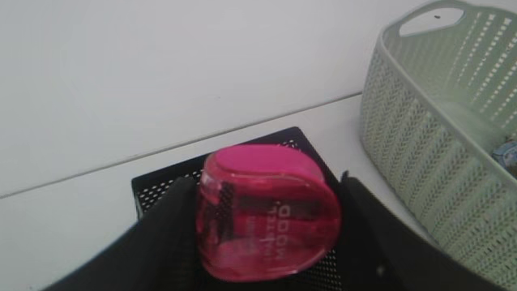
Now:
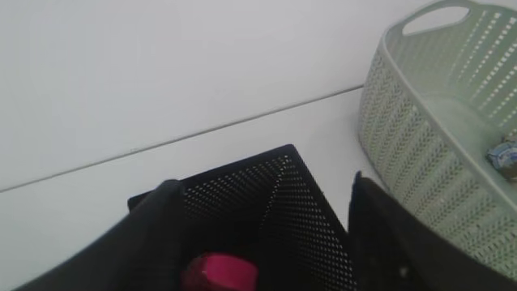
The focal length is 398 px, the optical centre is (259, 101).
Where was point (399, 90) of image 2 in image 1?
[399, 84]
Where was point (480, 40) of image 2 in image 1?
[477, 42]
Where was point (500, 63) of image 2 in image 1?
[498, 65]
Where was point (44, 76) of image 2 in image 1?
[45, 87]
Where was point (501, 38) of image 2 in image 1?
[496, 39]
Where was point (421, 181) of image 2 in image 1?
[427, 176]
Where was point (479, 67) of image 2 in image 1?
[477, 70]
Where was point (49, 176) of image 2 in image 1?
[49, 183]
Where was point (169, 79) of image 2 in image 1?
[170, 89]
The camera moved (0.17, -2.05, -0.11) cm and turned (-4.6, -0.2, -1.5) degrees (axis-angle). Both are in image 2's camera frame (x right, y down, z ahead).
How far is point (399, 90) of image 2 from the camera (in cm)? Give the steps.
In image 1: (399, 84)
Lens distortion: small
Without the rotation = (399, 84) rotated by (4.6, 0.2, 1.5) degrees = (402, 56)
Shift in y = 56 - 90 = -34 px
Pixels from centre = 56 - 101 = -45 px
Depth = (focal length * move down - pixels from centre * move ahead) / shift = (398 * (-2.05) - (-45) * (-0.11)) / (-34) = (-815.9 - 4.95) / (-34) = -820.85 / (-34) = 24.1 cm
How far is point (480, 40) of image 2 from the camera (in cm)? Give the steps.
In image 1: (477, 42)
Lens distortion: small
Without the rotation = (477, 42) rotated by (4.6, 0.2, 1.5) degrees = (484, 15)
Shift in y = 15 - 40 = -25 px
Pixels from centre = 15 - 101 = -86 px
Depth = (focal length * move down - pixels from centre * move ahead) / shift = (398 * (-2.05) - (-86) * (-0.11)) / (-25) = (-815.9 - 9.46) / (-25) = -825.36 / (-25) = 33.0 cm
